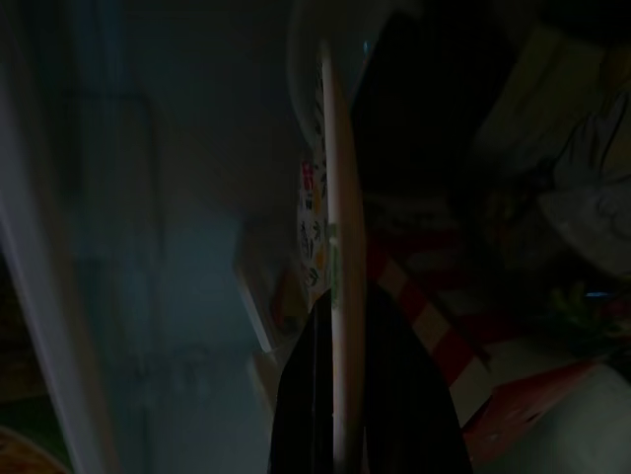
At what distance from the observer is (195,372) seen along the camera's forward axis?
0.421 metres

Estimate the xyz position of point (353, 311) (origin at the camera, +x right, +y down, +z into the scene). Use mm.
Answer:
(7, 15, 76)

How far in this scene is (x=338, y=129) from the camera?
0.084 m

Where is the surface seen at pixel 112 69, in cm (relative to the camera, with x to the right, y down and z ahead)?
(-13.8, -11.1, 26.6)

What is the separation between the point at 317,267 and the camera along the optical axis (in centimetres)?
13.8

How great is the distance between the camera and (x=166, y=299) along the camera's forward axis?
38.6cm

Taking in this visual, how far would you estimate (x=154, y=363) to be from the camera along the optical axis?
1.388 feet

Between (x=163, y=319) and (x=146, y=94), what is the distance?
0.219 meters

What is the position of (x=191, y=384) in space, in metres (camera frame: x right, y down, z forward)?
(-0.132, 0.157, 0.416)

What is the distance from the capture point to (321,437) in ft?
0.218

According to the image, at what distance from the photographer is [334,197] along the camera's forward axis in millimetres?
78

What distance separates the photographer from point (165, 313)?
394 millimetres

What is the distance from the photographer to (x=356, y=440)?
0.070 m

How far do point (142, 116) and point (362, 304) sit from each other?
0.269m

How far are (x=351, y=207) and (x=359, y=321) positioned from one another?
22mm
